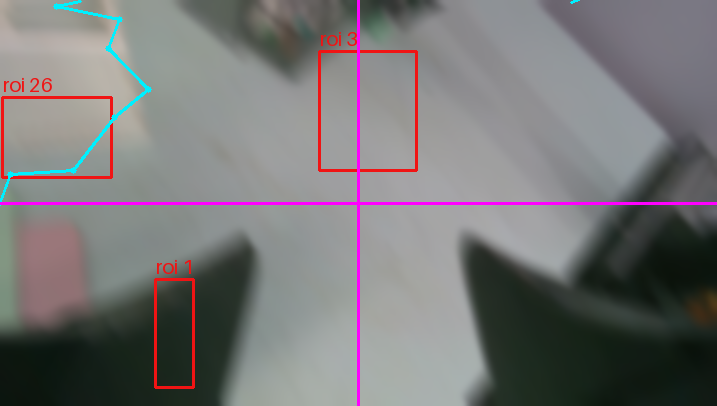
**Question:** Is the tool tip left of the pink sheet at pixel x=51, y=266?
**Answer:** No.

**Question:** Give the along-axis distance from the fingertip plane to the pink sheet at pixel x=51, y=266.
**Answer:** 2.6 cm.

